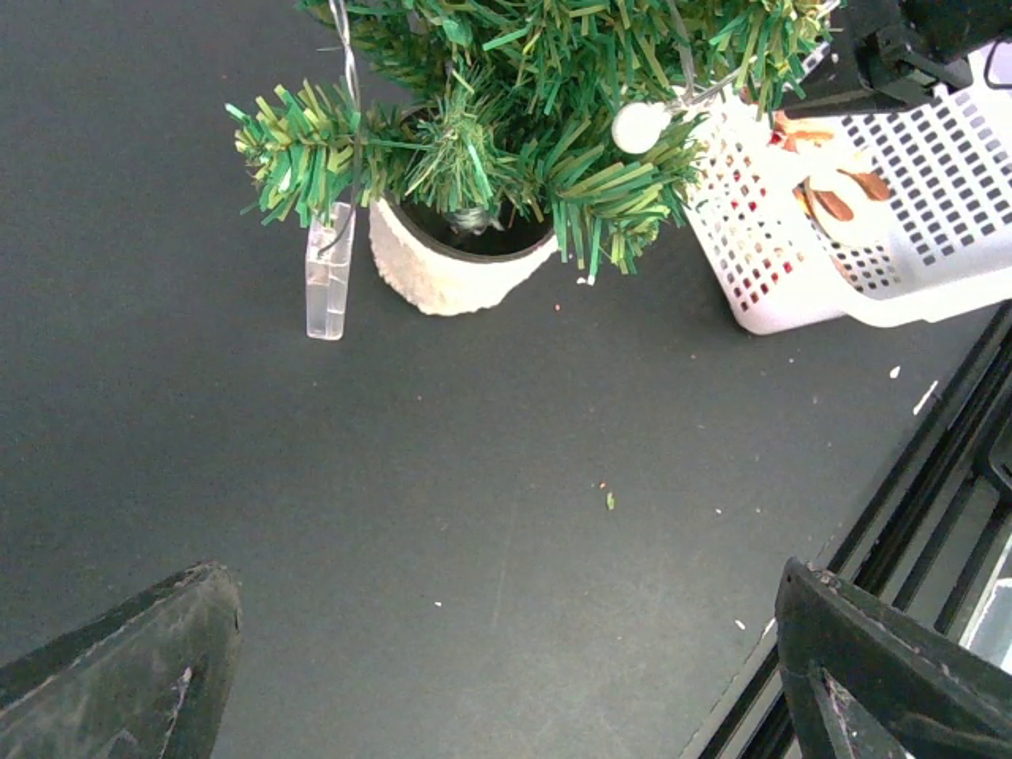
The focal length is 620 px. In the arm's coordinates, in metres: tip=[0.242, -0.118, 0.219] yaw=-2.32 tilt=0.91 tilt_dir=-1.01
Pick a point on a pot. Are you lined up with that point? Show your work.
Pot: at (448, 280)
Where the gripper would land if lowered straight down: (365, 640)
Offset right in the picture ≈ 0.018 m
Offset up in the picture ≈ 0.164 m
Picture right, in the arm's axes = (cos(yaw), sin(yaw)) = (cos(-2.32), sin(-2.32)) = (-0.681, -0.732)
Picture up, in the arm's axes = (-sin(yaw), cos(yaw)) = (0.732, -0.681)
Move = offset right × picture right + offset up × picture up = 0.018 × (-0.681, -0.732) + 0.164 × (0.732, -0.681) = (0.108, -0.125) m
New position = tip + move = (0.242, -0.118) + (0.108, -0.125) = (0.350, -0.243) m
Length of the move = √(0.108² + (-0.125)²) = 0.165 m
Lined up (within 0.02 m)? 0.165 ≥ 0.02, so no
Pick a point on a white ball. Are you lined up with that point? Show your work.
White ball: at (638, 127)
Where the gripper would land if lowered straight down: (365, 640)
Offset right in the picture ≈ 0.050 m
Offset up in the picture ≈ 0.145 m
Picture right, in the arm's axes = (cos(yaw), sin(yaw)) = (cos(-2.32), sin(-2.32)) = (-0.681, -0.732)
Picture up, in the arm's axes = (-sin(yaw), cos(yaw)) = (0.732, -0.681)
Move = offset right × picture right + offset up × picture up = 0.050 × (-0.681, -0.732) + 0.145 × (0.732, -0.681) = (0.072, -0.135) m
New position = tip + move = (0.242, -0.118) + (0.072, -0.135) = (0.314, -0.253) m
Length of the move = √(0.072² + (-0.135)²) = 0.153 m
Lined up (within 0.02 m)? 0.153 ≥ 0.02, so no
